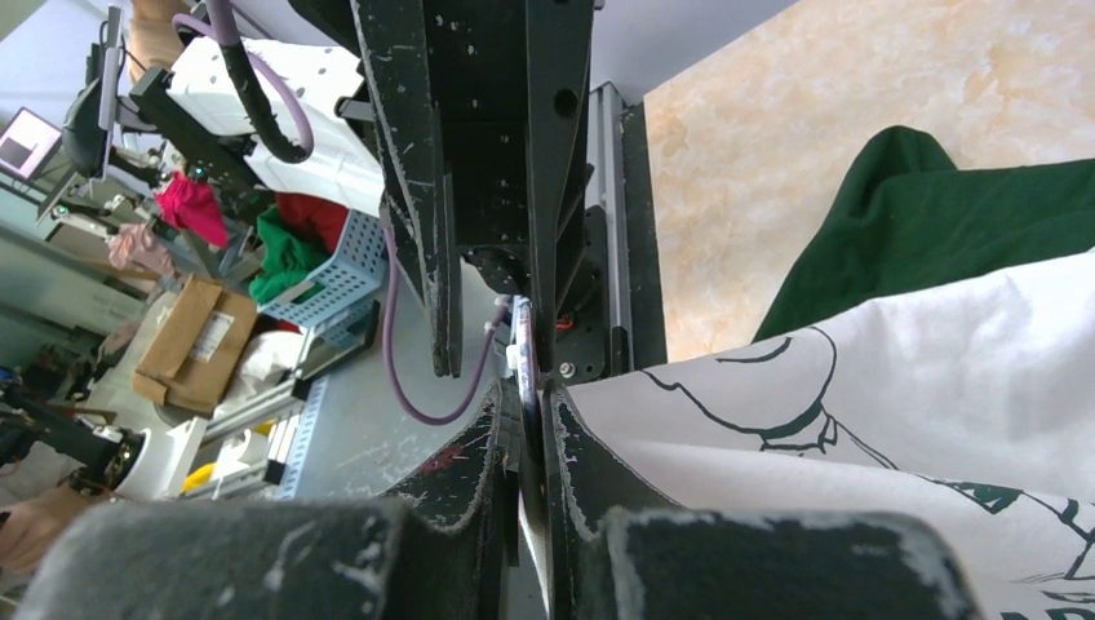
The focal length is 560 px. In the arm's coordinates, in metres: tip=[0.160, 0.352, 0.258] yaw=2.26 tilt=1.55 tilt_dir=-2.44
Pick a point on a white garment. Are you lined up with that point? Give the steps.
White garment: pixel (940, 390)
Going straight down, the gripper lands at: (809, 579)
Offset right in the picture ≈ 0.095 m
Offset up in the picture ≈ 0.056 m
Picture right, in the arm's axes = (cos(yaw), sin(yaw)) = (cos(2.26), sin(2.26)) = (-0.636, 0.772)
Picture up, in the arm's axes = (-sin(yaw), cos(yaw)) = (-0.772, -0.636)
Move = offset right × picture right + offset up × picture up = 0.095 × (-0.636, 0.772) + 0.056 × (-0.772, -0.636) = (-0.104, 0.038) m
Target = tip + move = (0.160, 0.352) + (-0.104, 0.038) = (0.056, 0.390) m
Length of the move = √((-0.104)² + 0.038²) = 0.111 m
Lined up (within 0.02 m)? 0.111 ≥ 0.02, so no
